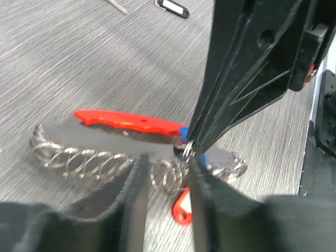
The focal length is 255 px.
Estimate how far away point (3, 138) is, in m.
0.184
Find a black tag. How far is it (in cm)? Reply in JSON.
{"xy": [172, 5], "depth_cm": 35.7}
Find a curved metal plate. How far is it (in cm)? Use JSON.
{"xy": [109, 141], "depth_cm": 17.9}
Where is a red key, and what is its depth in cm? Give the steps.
Pixel: (183, 208)
Endpoints: (180, 195), (182, 225)
Apparent size = √((182 - 180)² + (225 - 195)²) = 30 px
Real size ≈ 2.4 cm
Depth = focal length · real size / apparent size = 255 · 2.4 / 30 = 20.4 cm
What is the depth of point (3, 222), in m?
0.032
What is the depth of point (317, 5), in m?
0.138
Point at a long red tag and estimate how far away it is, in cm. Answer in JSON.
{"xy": [128, 120], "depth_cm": 21.3}
